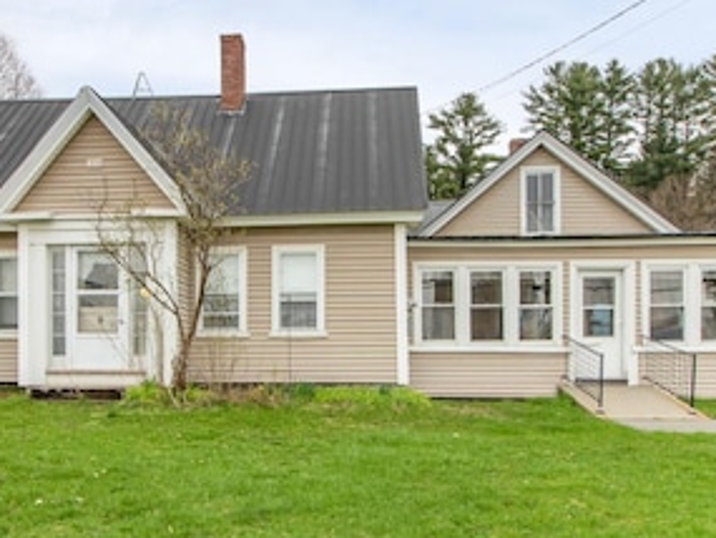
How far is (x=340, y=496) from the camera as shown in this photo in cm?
580

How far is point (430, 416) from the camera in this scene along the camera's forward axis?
10.8 meters

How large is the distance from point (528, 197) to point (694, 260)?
3213 millimetres

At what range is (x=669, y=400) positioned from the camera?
1285cm

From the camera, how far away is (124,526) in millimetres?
4881

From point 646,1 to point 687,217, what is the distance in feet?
116

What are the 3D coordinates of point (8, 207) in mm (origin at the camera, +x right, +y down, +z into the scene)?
(-5743, -1011, 11491)

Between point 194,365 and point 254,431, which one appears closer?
point 254,431

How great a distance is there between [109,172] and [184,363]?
341cm

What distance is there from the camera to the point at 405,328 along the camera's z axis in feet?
42.9

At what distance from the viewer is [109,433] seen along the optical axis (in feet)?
27.6

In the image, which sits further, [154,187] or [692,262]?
[692,262]

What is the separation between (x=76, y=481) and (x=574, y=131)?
47.8 m

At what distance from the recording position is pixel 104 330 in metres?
11.7

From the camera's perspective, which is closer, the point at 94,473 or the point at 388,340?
the point at 94,473

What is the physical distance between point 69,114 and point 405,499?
8.90m

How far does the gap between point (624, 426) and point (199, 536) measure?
297 inches

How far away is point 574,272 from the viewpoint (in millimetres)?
14548

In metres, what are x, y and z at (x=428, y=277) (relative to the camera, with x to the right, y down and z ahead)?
(1.30, 0.21, 14.46)

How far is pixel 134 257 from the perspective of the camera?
1148 cm

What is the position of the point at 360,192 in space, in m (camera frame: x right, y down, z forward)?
(-0.02, -1.32, 13.18)

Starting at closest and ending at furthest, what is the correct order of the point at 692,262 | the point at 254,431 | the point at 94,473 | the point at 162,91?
the point at 94,473 < the point at 254,431 < the point at 692,262 < the point at 162,91

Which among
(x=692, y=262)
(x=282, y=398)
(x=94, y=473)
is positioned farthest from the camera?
(x=692, y=262)
